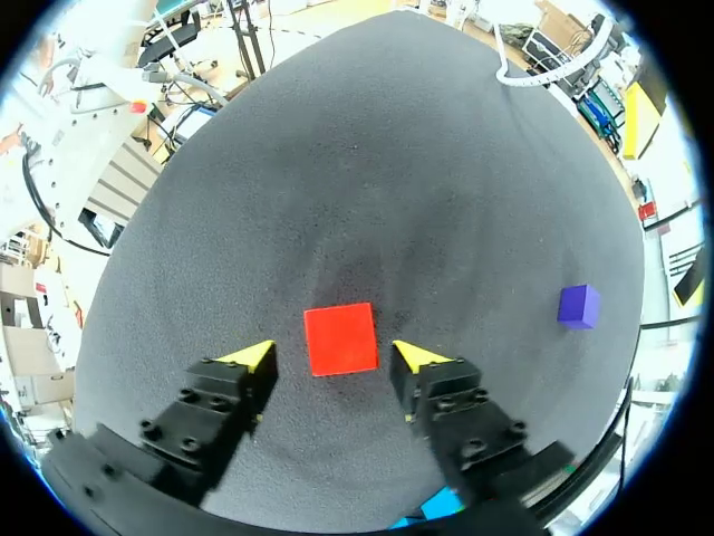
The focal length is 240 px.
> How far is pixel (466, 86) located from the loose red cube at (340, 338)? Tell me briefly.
Straight line: 0.261 metres.
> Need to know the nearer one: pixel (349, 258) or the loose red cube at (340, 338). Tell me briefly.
The loose red cube at (340, 338) is closer to the camera.
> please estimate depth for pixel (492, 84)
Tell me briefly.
Looks like 0.174 metres.
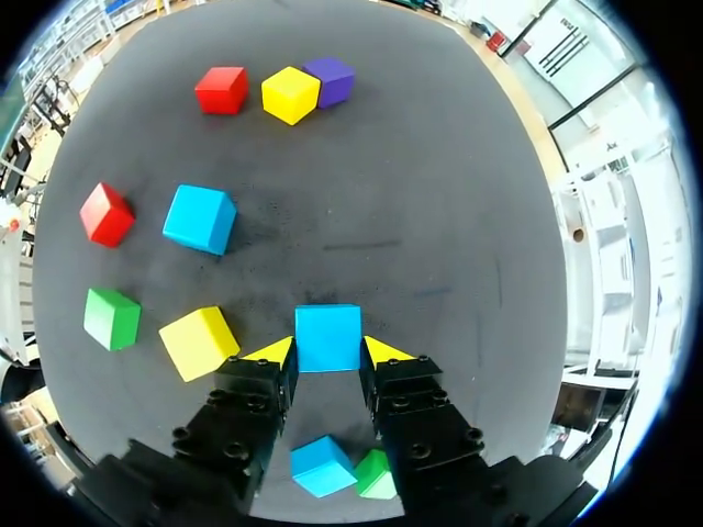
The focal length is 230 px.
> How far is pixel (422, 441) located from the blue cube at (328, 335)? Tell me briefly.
Straight line: 0.062 metres.
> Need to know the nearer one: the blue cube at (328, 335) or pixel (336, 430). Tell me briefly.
The blue cube at (328, 335) is closer to the camera.
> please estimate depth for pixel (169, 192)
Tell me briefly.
Looks like 0.128 metres.
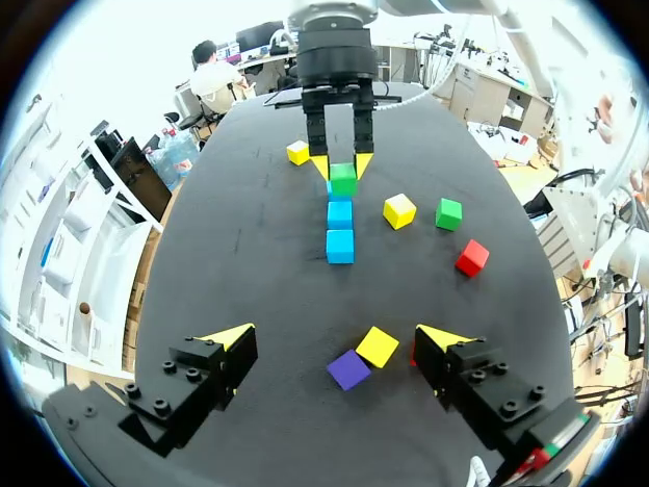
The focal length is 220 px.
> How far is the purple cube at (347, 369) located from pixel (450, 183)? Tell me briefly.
Straight line: 0.327 metres.
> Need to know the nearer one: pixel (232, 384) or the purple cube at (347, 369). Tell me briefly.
Pixel (232, 384) is closer to the camera.
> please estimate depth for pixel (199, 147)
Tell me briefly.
Looks like 1.840 metres.
